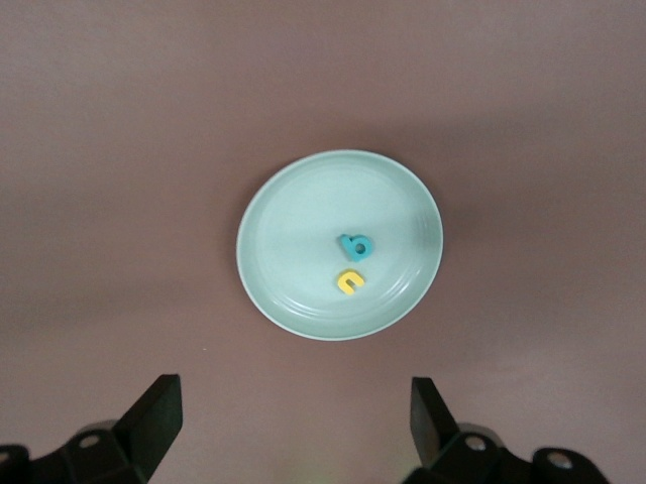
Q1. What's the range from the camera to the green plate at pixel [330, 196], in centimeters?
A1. Estimated at 37.0 cm.

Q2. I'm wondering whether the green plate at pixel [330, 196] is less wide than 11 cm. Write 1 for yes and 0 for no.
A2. 0

